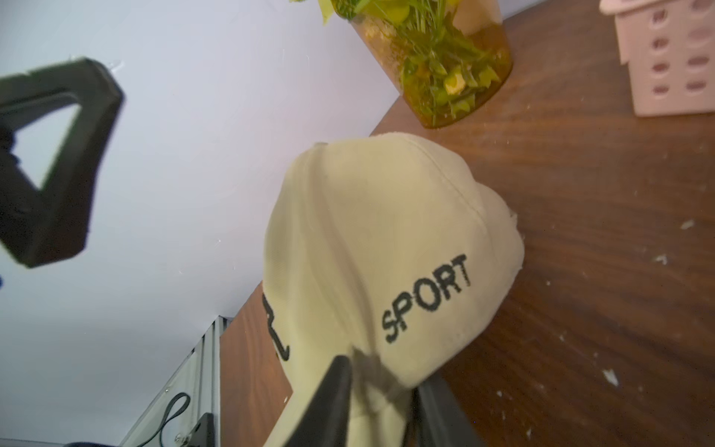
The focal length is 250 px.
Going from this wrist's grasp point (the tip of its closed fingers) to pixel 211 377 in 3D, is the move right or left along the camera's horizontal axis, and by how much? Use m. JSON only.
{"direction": "left", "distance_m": 0.249}

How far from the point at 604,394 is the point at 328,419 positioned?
0.144 metres

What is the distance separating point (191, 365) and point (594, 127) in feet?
2.145

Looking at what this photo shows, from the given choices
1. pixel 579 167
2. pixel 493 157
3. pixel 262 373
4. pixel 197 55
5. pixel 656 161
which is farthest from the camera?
pixel 197 55

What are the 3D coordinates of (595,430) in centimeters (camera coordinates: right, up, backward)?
(10.8, -9.2, -12.0)

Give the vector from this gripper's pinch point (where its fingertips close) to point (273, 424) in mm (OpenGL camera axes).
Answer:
(-99, -139, -159)

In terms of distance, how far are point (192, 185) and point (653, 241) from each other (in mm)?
539

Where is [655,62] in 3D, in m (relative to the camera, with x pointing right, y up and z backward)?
(0.181, 0.096, -0.158)

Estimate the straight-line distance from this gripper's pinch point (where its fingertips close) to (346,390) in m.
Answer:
0.019

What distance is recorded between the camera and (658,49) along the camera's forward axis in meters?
0.154

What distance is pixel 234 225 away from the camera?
0.460 meters

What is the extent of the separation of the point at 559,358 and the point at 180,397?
537mm

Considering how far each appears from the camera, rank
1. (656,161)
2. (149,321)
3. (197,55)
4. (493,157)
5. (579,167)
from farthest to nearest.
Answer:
(149,321)
(197,55)
(493,157)
(579,167)
(656,161)

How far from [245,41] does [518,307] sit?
0.499 metres

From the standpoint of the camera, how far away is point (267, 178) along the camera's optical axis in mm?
466

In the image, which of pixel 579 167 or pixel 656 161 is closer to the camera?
pixel 656 161

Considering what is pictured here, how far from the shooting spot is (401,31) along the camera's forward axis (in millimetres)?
291

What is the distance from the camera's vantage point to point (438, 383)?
7.5cm

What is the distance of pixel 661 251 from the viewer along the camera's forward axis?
139 millimetres

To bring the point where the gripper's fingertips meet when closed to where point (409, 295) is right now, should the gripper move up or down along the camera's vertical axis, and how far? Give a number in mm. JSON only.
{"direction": "up", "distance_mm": 26}

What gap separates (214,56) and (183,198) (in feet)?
0.711

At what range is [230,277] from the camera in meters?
0.482

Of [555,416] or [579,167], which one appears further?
[579,167]

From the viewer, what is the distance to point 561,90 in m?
0.253

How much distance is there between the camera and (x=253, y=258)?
48.9 cm

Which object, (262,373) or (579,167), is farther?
(262,373)

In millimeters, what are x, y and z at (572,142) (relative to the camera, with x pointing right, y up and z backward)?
(172, 65, -212)
